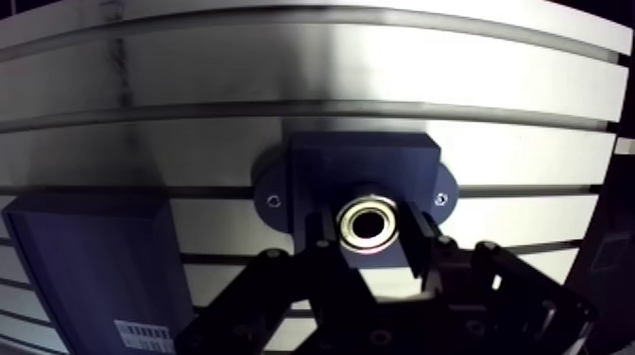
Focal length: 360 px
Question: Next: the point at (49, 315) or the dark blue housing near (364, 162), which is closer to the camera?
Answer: Pretty sure it's the dark blue housing near (364, 162).

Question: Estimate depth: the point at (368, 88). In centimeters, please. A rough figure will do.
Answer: Its depth is about 18 centimetres.

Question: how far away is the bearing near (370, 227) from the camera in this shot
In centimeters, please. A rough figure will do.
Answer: Roughly 18 centimetres from the viewpoint.

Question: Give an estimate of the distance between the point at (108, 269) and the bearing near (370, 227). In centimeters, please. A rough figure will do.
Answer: Approximately 19 centimetres.

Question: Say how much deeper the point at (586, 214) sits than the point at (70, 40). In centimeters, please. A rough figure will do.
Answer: by 5 centimetres

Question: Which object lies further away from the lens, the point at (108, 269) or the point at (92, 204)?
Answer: Looks like the point at (108, 269).

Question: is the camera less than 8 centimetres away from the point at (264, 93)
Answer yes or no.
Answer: no

